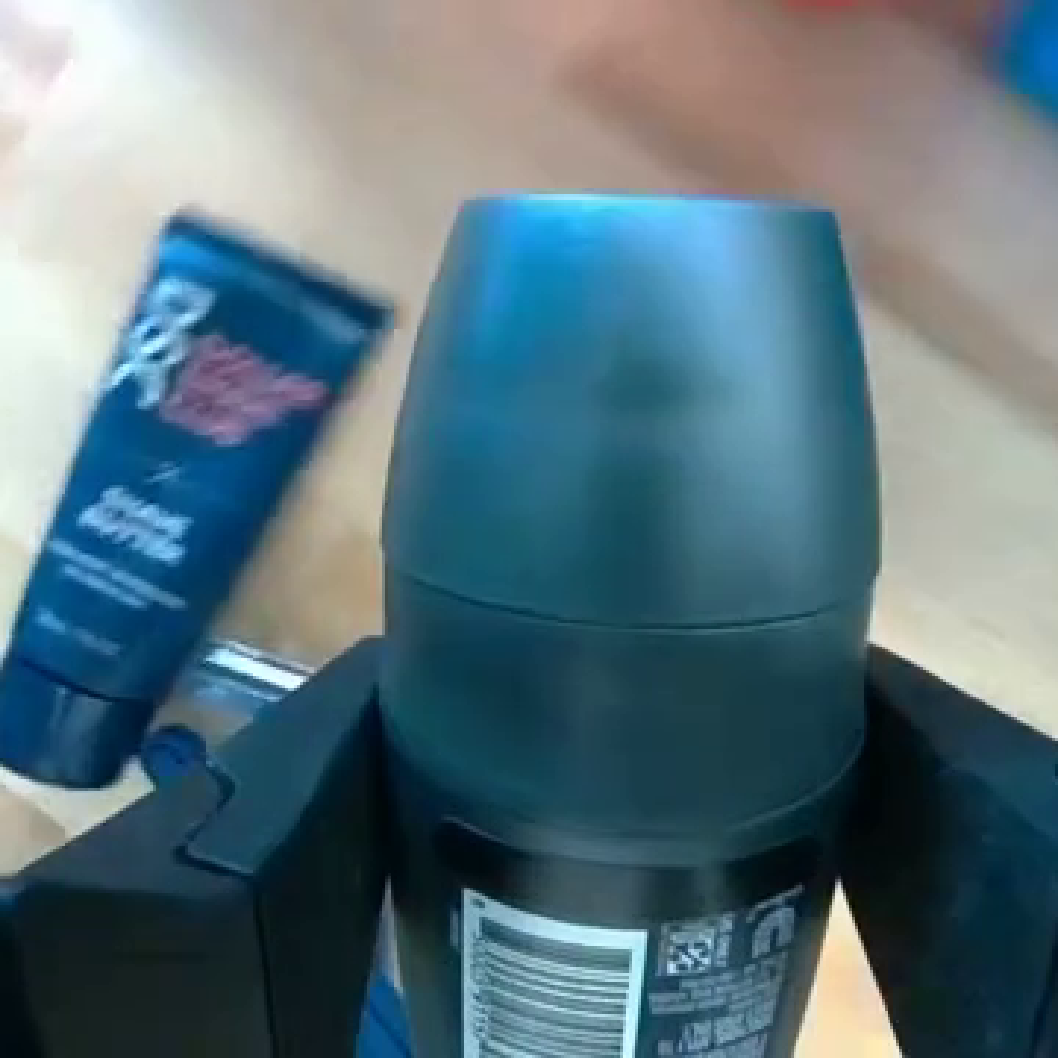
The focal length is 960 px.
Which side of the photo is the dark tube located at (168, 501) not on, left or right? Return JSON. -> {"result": "right"}
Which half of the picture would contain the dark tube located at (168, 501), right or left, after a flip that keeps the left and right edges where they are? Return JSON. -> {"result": "left"}
